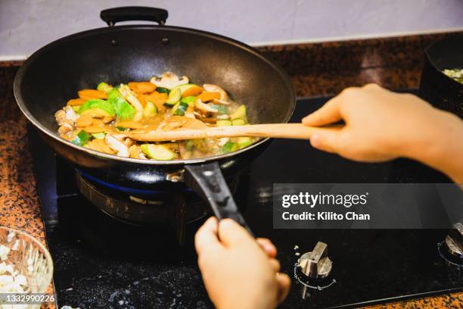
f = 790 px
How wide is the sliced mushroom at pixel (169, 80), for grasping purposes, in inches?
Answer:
0.9
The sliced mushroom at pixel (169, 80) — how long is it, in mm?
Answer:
52
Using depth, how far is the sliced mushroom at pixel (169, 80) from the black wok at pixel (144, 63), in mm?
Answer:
43
